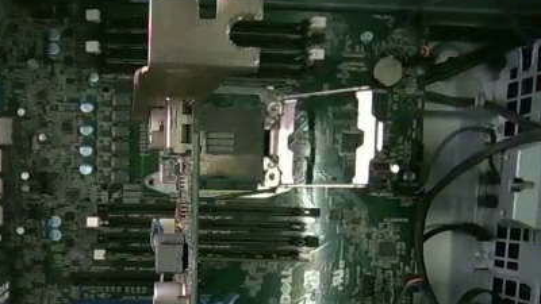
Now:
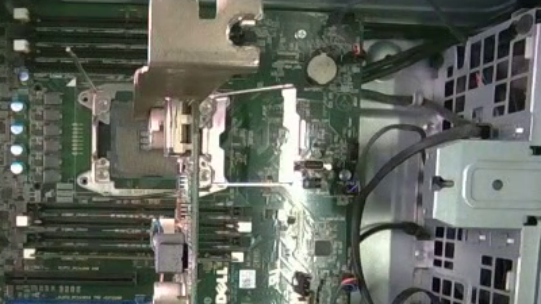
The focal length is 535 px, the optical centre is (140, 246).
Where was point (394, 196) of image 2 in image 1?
[454, 197]
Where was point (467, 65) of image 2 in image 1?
[534, 67]
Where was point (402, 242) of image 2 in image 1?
[463, 243]
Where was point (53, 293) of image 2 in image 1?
[119, 294]
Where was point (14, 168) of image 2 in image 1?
[83, 169]
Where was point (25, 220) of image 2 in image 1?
[95, 221]
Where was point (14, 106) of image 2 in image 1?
[84, 107]
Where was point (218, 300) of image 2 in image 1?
[282, 301]
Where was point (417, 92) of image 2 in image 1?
[479, 94]
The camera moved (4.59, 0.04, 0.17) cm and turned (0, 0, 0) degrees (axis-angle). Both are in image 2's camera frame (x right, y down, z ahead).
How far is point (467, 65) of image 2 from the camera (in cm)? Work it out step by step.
Same point in image 1: (534, 67)
Lens distortion: too large to triangulate
Depth by eye: about 34.8 cm
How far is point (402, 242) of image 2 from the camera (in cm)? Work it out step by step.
Same point in image 1: (463, 243)
Lens distortion: small
Without the rotation = (463, 243) rotated by (0, 0, 0) degrees = (463, 243)
Parallax in x = 463 - 402 = 61 px
Pixels from centre = 463 - 140 = 323 px
Depth = (focal length * move right - pixels from centre * move ahead) / parallax = (535 * 4.59 - 323 * 0.17) / 61 = (2455.65 - 54.91) / 61 = 2400.74 / 61 = 39.4 cm
